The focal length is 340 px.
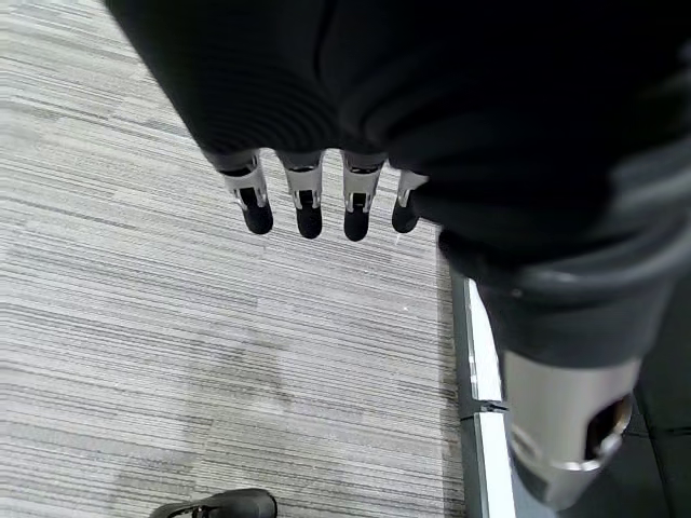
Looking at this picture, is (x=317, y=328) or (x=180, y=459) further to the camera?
(x=317, y=328)

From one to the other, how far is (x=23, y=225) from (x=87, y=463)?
467 millimetres

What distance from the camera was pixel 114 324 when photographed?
1.954 ft

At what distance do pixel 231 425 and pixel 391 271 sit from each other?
17.93 inches

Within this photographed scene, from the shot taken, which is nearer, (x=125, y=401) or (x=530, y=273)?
(x=530, y=273)

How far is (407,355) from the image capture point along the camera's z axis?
70.1 centimetres

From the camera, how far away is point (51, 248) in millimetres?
631

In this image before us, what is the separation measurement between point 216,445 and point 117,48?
3.607ft

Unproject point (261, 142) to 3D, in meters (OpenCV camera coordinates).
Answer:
(-0.022, -0.034, 0.083)

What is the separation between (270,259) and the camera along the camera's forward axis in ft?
2.396

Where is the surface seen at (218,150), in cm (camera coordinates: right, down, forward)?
(-3.5, -3.3, 8.7)

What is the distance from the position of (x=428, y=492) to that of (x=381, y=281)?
41.7 centimetres

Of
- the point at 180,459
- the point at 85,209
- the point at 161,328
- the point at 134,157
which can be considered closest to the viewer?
the point at 180,459

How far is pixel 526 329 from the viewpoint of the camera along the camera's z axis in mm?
58

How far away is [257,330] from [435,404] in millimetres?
379

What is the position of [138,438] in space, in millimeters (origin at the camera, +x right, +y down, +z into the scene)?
(-335, 251, 528)

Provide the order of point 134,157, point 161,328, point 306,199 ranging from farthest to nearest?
point 134,157
point 161,328
point 306,199

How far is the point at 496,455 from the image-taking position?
499 millimetres

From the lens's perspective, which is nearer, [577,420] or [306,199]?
[577,420]

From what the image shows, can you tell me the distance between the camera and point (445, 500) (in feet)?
1.935

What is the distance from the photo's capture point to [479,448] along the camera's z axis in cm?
51.0

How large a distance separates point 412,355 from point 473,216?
0.673 meters

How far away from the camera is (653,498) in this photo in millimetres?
527
